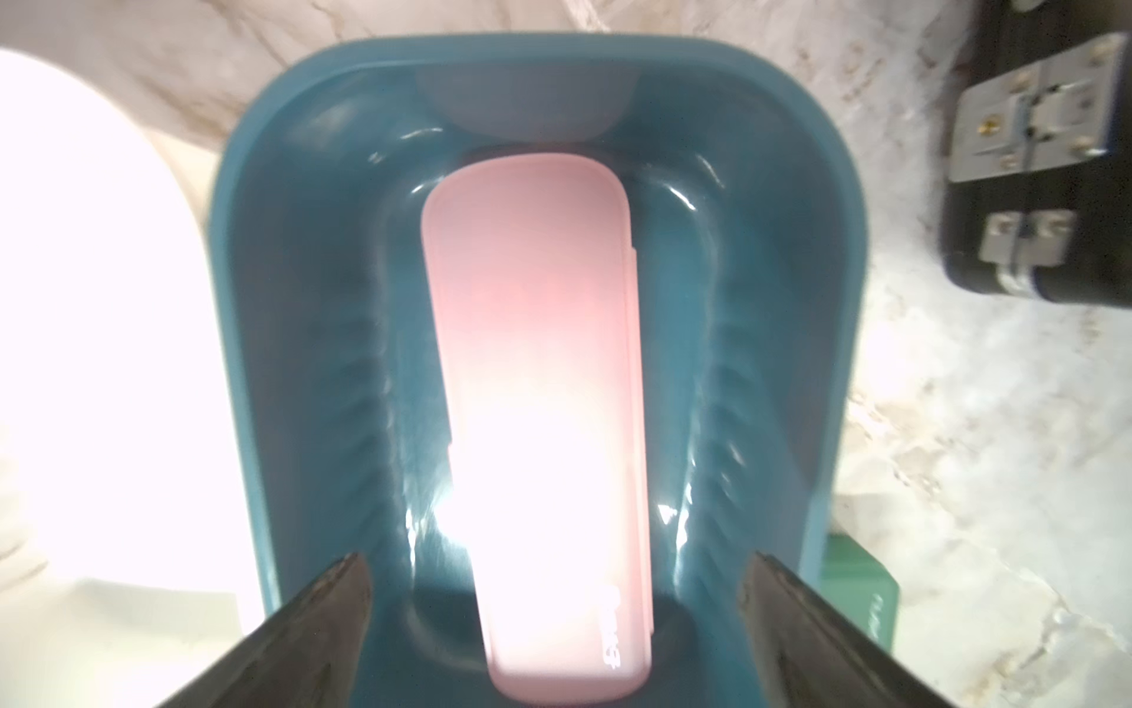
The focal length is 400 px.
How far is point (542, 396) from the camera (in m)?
0.147
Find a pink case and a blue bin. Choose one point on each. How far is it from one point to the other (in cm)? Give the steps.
Pink case: at (525, 222), depth ≈ 13.5 cm
Blue bin: at (725, 153), depth ≈ 11.7 cm
Gap in the image plane ≈ 6.2 cm
Depth gap = 13.5 - 11.7 = 1.8 cm
Distance = sqrt(gap in the image plane^2 + depth gap^2) = sqrt(6.2^2 + 1.8^2) = 6.5 cm
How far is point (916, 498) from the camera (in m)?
0.182
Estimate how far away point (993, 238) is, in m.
0.132
